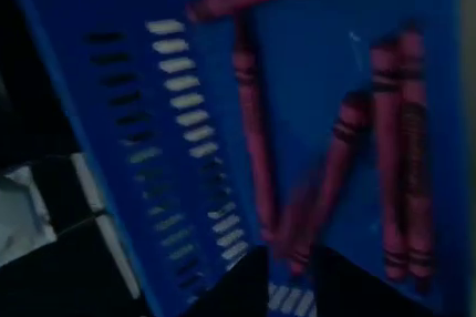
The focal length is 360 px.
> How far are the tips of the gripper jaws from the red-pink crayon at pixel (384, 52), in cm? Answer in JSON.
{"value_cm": 6.2}
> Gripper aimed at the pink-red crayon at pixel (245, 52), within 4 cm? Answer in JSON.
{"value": false}
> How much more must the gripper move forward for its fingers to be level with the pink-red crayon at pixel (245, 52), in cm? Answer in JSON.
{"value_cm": 3.7}
